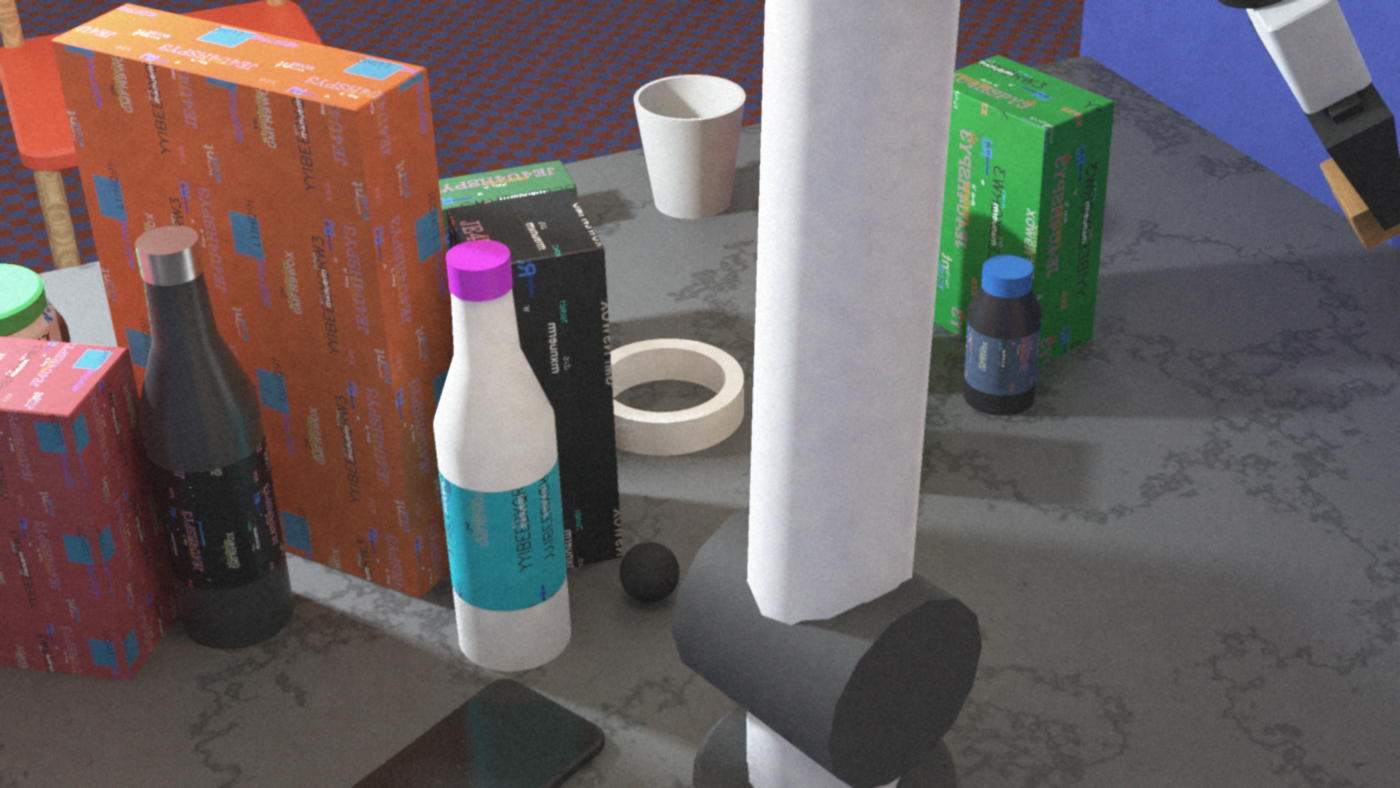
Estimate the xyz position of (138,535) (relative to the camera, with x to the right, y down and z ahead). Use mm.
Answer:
(-292, 74, 1018)

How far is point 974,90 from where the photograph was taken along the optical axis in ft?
4.001

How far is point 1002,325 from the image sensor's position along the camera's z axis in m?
1.185

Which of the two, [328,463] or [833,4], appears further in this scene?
[328,463]

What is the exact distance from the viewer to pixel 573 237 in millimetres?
1009

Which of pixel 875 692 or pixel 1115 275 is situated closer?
pixel 875 692

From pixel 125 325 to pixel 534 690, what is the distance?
315 mm

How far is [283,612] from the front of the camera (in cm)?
105.7

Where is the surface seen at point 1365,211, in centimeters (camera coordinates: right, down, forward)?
(34.5, -9.5, 101.5)

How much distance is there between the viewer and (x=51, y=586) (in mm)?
1000

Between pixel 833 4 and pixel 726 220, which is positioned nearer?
pixel 833 4

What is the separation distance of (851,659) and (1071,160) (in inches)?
19.55

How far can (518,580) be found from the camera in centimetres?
99.5

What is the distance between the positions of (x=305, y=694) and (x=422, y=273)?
0.743 ft

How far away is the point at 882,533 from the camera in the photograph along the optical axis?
0.803m

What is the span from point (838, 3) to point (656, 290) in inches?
27.04

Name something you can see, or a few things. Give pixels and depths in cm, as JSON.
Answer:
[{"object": "box", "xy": [287, 257], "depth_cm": 99.6}, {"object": "bottle", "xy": [499, 476], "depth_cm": 95.9}]

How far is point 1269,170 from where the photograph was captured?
149.8 centimetres
